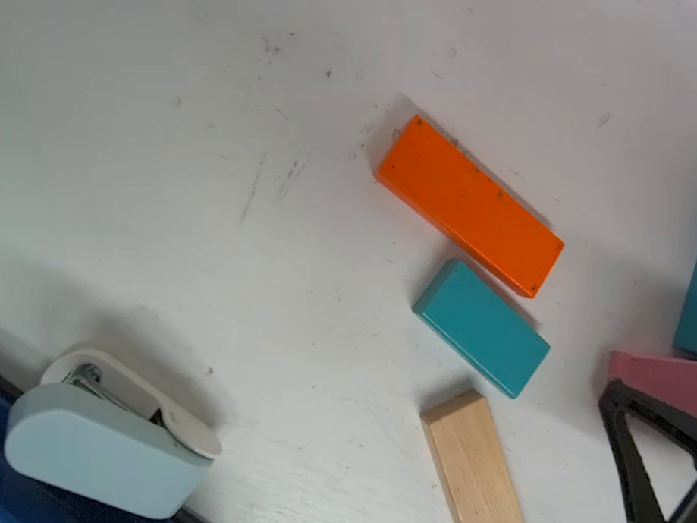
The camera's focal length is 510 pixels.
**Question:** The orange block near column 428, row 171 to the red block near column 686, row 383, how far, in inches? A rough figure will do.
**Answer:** 7 in

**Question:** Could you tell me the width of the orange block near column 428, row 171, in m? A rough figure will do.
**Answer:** 0.03 m

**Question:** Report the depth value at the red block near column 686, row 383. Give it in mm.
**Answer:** 258 mm

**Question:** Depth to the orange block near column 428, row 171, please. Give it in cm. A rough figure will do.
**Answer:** 22 cm

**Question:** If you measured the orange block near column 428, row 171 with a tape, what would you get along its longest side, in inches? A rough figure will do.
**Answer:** 3 in

